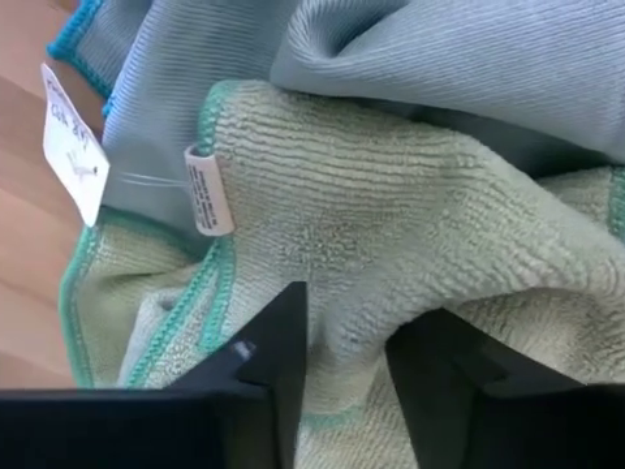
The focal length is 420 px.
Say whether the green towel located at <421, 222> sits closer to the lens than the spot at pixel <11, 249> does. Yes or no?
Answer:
Yes
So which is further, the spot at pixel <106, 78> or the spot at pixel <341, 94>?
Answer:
The spot at pixel <106, 78>
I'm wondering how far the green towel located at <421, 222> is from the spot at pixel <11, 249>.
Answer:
7.0 in
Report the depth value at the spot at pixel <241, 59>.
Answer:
4.5 in
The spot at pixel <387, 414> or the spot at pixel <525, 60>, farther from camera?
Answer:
The spot at pixel <387, 414>
